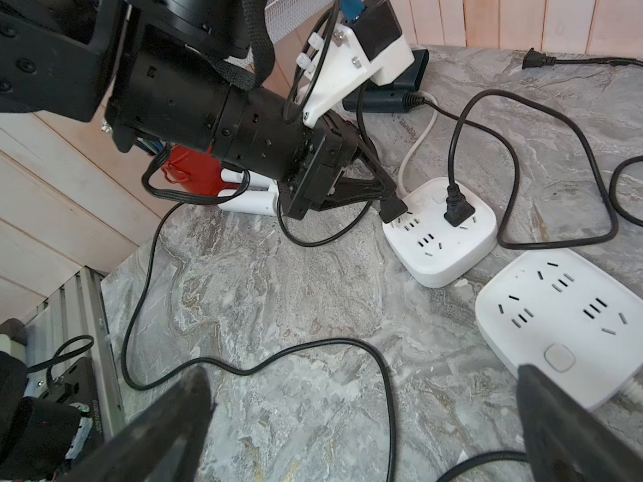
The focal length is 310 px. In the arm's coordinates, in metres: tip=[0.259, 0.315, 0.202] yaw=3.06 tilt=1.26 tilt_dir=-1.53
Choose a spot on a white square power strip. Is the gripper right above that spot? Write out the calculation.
White square power strip: at (437, 249)
Where the gripper would land: (458, 467)
Offset right in the image ≈ 0.015 m, ignoring height (the point only appears left of the landing spot because of the viewpoint)
Offset up in the image ≈ 0.153 m
Image right, in the arm's axes = (cos(yaw), sin(yaw)) = (cos(3.06), sin(3.06)) = (-0.997, 0.082)
Image up, in the arm's axes = (-sin(yaw), cos(yaw)) = (-0.082, -0.997)
Move = offset right · image right + offset up · image up = 0.015 · (-0.997, 0.082) + 0.153 · (-0.082, -0.997) = (-0.028, -0.151) m
Goal = tip + move = (0.259, 0.315) + (-0.028, -0.151) = (0.231, 0.164) m
Distance to move = √((-0.028)² + (-0.151)²) = 0.154 m
Lined up (within 0.02 m)? 0.154 ≥ 0.02, so no
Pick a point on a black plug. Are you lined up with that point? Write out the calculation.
Black plug: at (458, 212)
Where the gripper would land: (458, 467)
Offset right in the image ≈ 0.043 m
Offset up in the image ≈ 0.177 m
Image right, in the arm's axes = (cos(yaw), sin(yaw)) = (cos(3.06), sin(3.06)) = (-0.997, 0.082)
Image up, in the arm's axes = (-sin(yaw), cos(yaw)) = (-0.082, -0.997)
Move = offset right · image right + offset up · image up = 0.043 · (-0.997, 0.082) + 0.177 · (-0.082, -0.997) = (-0.057, -0.173) m
Goal = tip + move = (0.259, 0.315) + (-0.057, -0.173) = (0.202, 0.142) m
Distance to move = √((-0.057)² + (-0.173)²) = 0.182 m
Lined up (within 0.02 m)? 0.182 ≥ 0.02, so no
